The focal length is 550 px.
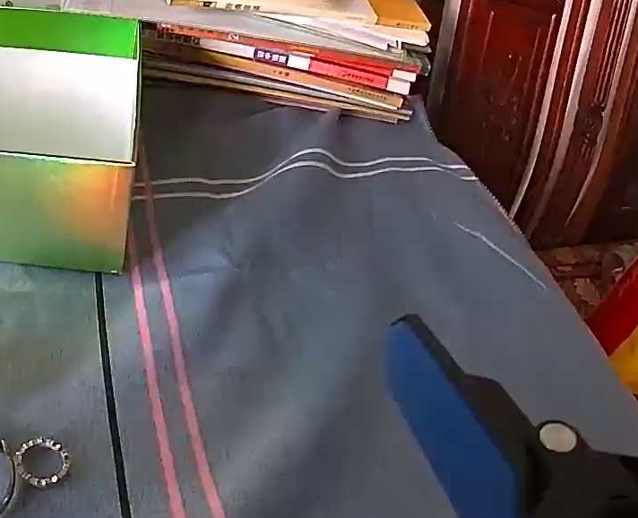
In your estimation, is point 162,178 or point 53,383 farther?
point 162,178

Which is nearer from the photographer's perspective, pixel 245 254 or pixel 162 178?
pixel 245 254

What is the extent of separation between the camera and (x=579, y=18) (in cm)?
81.3

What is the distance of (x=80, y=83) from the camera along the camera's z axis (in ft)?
1.252

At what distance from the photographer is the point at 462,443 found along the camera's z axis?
89 mm

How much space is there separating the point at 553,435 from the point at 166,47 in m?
0.428

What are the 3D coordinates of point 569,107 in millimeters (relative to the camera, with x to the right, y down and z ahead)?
(474, -245, 913)

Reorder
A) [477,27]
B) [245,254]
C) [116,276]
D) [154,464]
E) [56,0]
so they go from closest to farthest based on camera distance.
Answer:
[154,464], [116,276], [245,254], [56,0], [477,27]

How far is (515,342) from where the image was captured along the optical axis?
0.342 meters

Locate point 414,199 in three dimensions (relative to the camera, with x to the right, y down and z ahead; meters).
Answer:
(0.075, -0.044, 0.425)

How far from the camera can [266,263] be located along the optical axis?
0.319 meters

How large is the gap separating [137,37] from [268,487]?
0.299 metres

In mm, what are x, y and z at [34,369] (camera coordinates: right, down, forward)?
(-125, 55, 224)

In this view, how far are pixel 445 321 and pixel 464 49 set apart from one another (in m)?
0.556

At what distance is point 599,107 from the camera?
0.944 metres

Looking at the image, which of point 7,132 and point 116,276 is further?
point 7,132

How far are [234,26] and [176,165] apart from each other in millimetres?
126

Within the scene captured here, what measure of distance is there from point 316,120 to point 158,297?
0.237 m

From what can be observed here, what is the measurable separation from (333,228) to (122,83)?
0.198 meters

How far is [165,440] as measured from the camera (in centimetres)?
22.5

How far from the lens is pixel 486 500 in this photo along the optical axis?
8.0 cm

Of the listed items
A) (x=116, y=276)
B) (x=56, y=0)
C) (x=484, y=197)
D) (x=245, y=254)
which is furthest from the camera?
(x=56, y=0)

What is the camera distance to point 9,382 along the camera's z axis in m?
0.214
